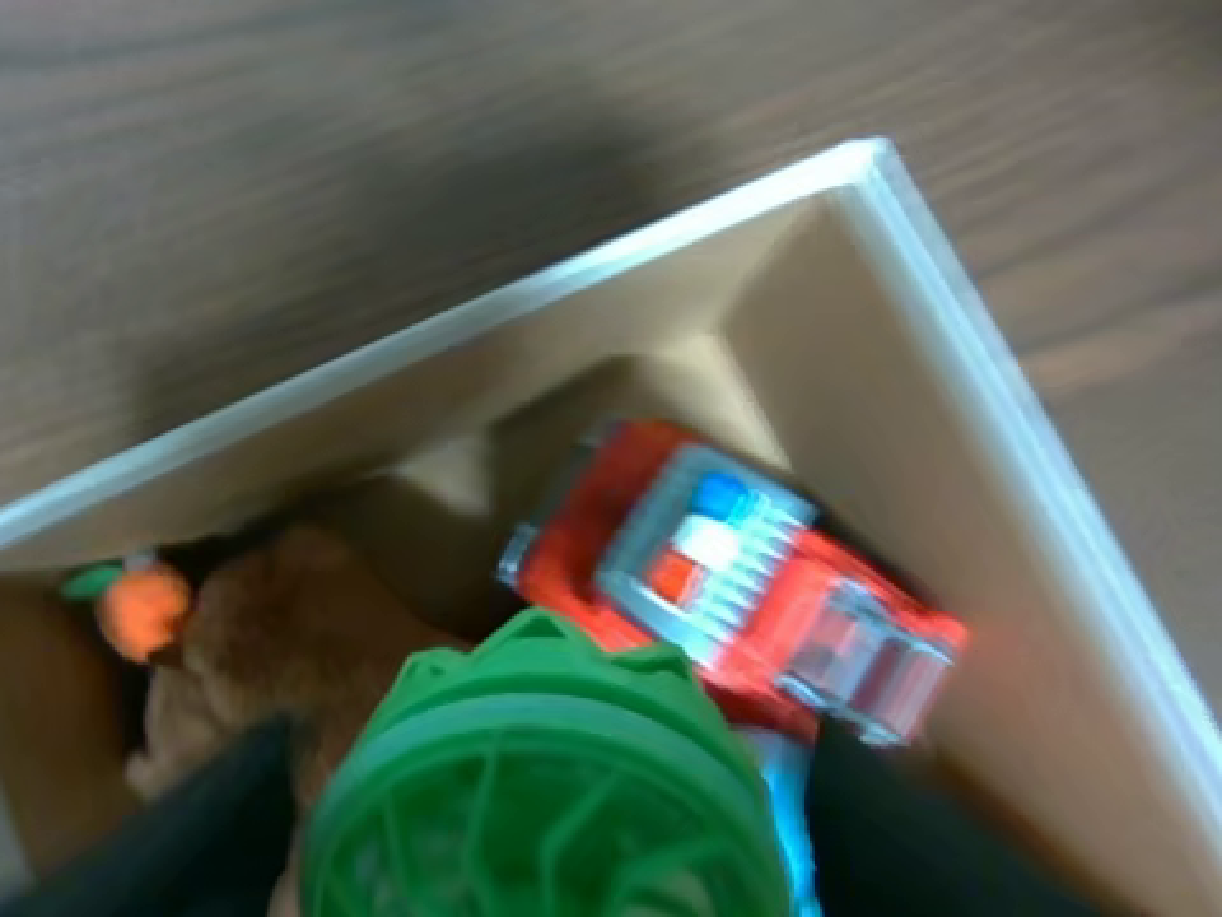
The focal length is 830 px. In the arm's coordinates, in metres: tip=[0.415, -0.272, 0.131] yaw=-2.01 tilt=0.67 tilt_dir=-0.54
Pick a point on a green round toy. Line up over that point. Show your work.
Green round toy: at (548, 793)
Where the gripper would land: (528, 752)
Offset right in the picture ≈ 0.000 m
Offset up in the picture ≈ 0.000 m
Picture right, in the arm's axes = (cos(yaw), sin(yaw)) = (cos(-2.01), sin(-2.01)) = (-0.425, -0.905)
Picture up, in the arm's axes = (-sin(yaw), cos(yaw)) = (0.905, -0.425)
Move = offset right × picture right + offset up × picture up = 0.000 × (-0.425, -0.905) + 0.000 × (0.905, -0.425) = (0.000, 0.000) m
Target = tip + move = (0.415, -0.272) + (0.000, 0.000) = (0.415, -0.272) m
Length of the move = √(0.000² + 0.000²) = 0.000 m
Lined up before the move (within 0.02 m)? 0.000 < 0.02, so yes
